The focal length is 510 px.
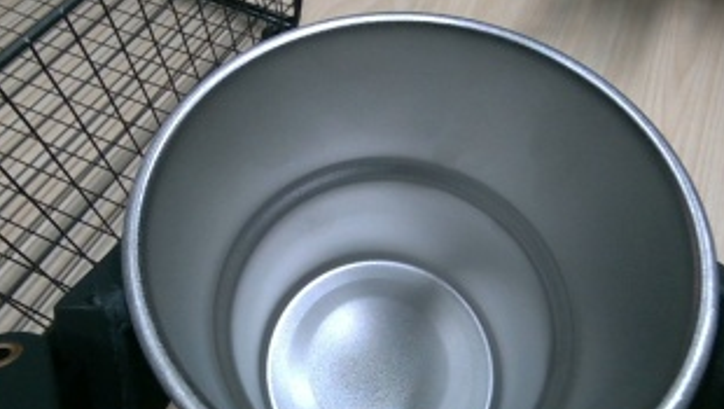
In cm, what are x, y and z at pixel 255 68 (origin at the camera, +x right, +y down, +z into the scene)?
(-1.6, -2.0, 7.5)

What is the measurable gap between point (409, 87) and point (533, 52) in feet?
0.067

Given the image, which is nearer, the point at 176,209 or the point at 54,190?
the point at 176,209

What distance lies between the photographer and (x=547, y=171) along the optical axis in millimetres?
86

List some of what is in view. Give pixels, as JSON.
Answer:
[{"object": "shiny steel cup", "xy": [414, 260]}]

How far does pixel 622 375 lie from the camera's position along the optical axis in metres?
0.070

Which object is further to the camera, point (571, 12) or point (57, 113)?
point (571, 12)

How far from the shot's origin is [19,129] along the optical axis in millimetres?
238

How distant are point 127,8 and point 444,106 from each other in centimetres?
27.4

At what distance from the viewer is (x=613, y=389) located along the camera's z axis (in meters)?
0.070

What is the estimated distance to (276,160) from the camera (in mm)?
89

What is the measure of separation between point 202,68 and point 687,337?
258mm

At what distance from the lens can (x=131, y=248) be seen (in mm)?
62

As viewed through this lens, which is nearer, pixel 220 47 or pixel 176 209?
pixel 176 209

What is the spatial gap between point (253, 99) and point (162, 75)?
214 mm

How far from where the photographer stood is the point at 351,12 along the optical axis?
0.995ft

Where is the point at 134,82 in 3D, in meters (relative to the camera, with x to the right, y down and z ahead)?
(-0.120, -0.064, 0.262)

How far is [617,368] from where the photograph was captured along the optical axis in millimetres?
72
